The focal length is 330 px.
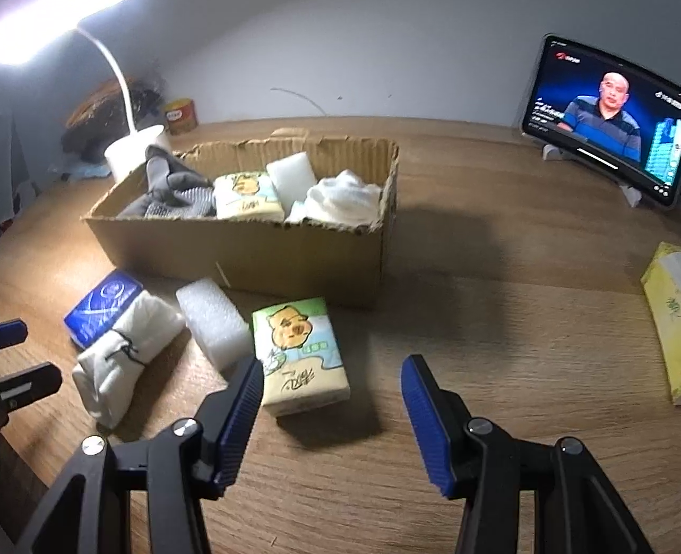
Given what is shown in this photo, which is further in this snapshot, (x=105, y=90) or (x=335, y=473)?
(x=105, y=90)

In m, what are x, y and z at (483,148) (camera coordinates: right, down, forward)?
(0.191, -0.171, 0.380)

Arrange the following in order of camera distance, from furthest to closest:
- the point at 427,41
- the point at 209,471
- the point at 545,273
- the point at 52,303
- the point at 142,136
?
the point at 427,41
the point at 142,136
the point at 52,303
the point at 545,273
the point at 209,471

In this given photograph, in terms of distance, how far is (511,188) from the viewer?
0.309m

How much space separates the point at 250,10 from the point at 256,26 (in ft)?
0.105

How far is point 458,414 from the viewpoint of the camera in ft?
0.268

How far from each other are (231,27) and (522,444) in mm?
611

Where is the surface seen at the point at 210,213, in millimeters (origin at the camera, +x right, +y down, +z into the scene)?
(-108, -53, 252)

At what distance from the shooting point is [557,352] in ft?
0.580

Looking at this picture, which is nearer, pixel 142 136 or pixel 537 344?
pixel 537 344

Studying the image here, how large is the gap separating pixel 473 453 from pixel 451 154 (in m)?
0.376

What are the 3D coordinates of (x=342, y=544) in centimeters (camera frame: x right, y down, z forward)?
(0.2, 13.0, 12.0)

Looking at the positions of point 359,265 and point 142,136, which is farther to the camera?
point 142,136

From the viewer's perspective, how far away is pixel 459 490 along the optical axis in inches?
2.42

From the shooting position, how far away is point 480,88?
412mm

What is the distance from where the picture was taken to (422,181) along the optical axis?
32.9 cm

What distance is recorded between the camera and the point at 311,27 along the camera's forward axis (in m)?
0.394

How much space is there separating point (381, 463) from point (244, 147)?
0.274 meters

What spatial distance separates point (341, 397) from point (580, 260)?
0.766 ft

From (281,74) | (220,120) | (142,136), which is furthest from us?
(220,120)

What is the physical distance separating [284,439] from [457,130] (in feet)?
1.491

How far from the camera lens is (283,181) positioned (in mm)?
246

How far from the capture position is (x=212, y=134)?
49.8 centimetres
